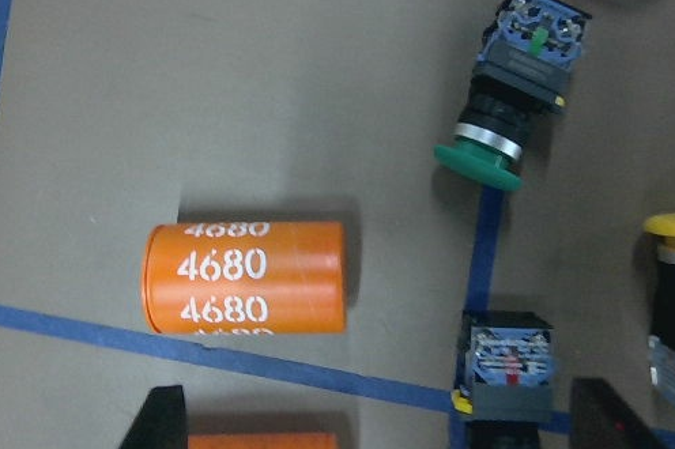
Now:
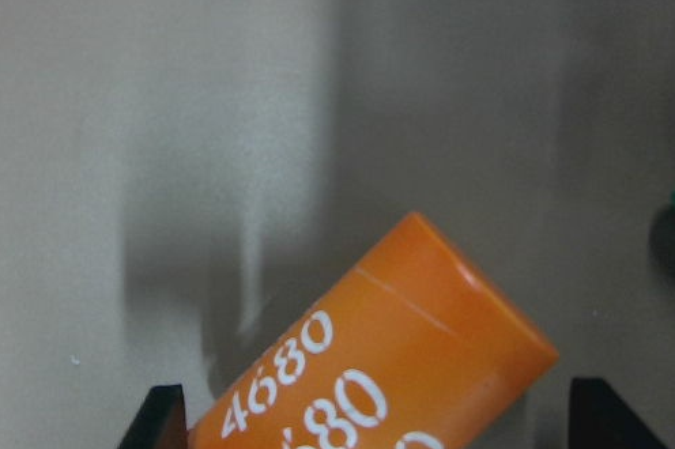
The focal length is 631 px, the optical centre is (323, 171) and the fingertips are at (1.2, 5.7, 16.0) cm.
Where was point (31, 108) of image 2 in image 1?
[89, 67]
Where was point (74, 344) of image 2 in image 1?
[94, 210]
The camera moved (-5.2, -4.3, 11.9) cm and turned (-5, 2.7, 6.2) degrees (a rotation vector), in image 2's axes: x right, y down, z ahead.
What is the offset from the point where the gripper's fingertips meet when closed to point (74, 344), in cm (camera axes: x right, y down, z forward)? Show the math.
In image 1: (94, 210)
Lens distortion: small
Corrected for the turn = (94, 210) rotated by (5, -2.7, -6.2) degrees = (63, 182)
Disparity in y = 182 − 344 = -162 px
Pixels from centre = 182 − 171 = 11 px
Depth = (focal length × move down − pixels from centre × move ahead) / disparity = (631 × (-4.3) − 11 × 11.9) / (-162) = (-2713.3 − 130.9) / (-162) = -2844.2 / (-162) = 17.6 cm
Right of the camera = (x − centre x) × depth / focal length = (74 − 323) × 17.6 / 631 = -6.9 cm
Down from the camera = (y − centre y) × depth / focal length = (344 − 171) × 17.6 / 631 = 4.8 cm
From the fingertips = (right, down, depth) − fingertips = (-6.9, 4.8, 17.6) − (1.2, 5.7, 16.0) = (-8.1, -0.9, 1.6) cm
Between the fingers? no
